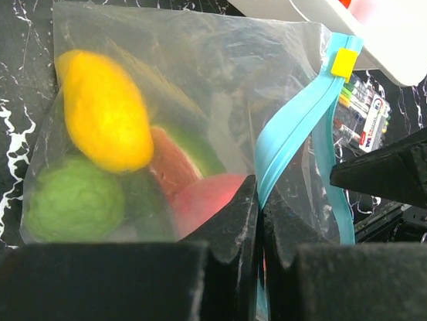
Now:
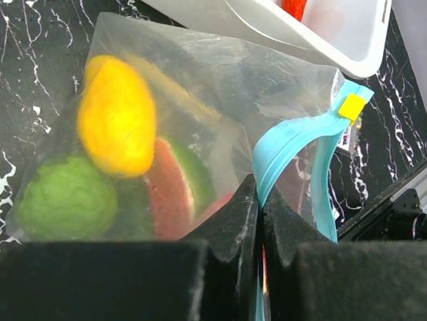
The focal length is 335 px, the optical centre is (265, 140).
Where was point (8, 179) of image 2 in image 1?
[27, 135]
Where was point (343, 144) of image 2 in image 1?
[365, 146]
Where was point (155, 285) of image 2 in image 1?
on the gripper
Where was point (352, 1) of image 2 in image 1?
[405, 0]
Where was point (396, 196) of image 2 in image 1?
[407, 205]
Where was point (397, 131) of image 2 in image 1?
hidden
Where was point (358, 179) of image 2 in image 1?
hidden
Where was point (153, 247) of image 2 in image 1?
on the gripper
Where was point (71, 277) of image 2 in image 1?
on the gripper
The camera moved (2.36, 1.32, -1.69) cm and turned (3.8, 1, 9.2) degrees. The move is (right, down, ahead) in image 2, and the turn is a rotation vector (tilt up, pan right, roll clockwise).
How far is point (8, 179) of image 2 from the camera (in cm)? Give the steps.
Match in image 1: (27, 135)
Lens distortion: small
Without the rotation = (27, 135) rotated by (-3.8, -1, -9.2) degrees = (21, 197)
Disparity in y = 197 - 179 = 18 px
Pixels from centre = 197 - 140 = 57 px
Depth = (focal length * move down - pixels from centre * move ahead) / disparity = (335 * 1.32 - 57 * (-1.69)) / 18 = (442.2 - (-96.33)) / 18 = 538.53 / 18 = 29.9 cm
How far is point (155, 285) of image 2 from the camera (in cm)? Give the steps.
Match in image 1: it moves with the camera, so can't triangulate
Depth ≈ 3.1 cm
